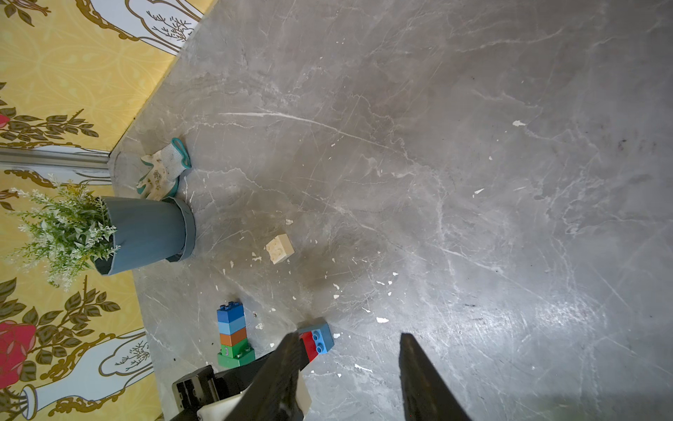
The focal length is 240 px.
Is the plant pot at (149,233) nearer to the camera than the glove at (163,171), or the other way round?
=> plant pot
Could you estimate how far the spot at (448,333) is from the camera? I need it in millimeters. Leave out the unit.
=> 271
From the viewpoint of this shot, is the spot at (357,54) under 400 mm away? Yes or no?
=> yes
